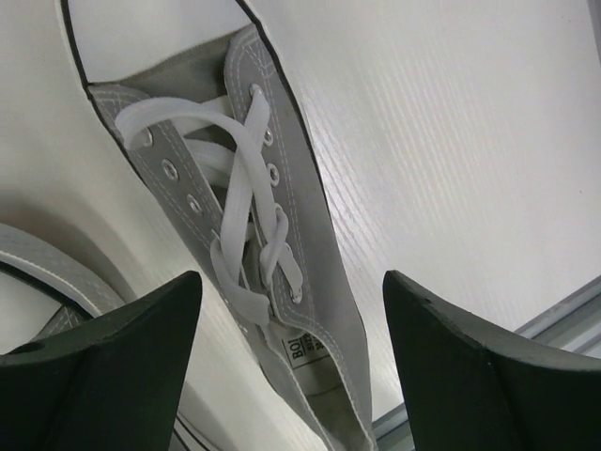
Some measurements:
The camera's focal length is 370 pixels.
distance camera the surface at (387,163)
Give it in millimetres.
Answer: 219
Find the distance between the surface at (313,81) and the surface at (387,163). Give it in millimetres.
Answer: 64
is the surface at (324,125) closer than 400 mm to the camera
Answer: Yes.
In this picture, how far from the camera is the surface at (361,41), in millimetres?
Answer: 199
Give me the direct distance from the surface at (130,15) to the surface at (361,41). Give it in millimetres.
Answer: 115
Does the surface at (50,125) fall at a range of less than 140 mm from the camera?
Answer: No.
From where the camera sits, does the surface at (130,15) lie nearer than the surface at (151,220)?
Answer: Yes.
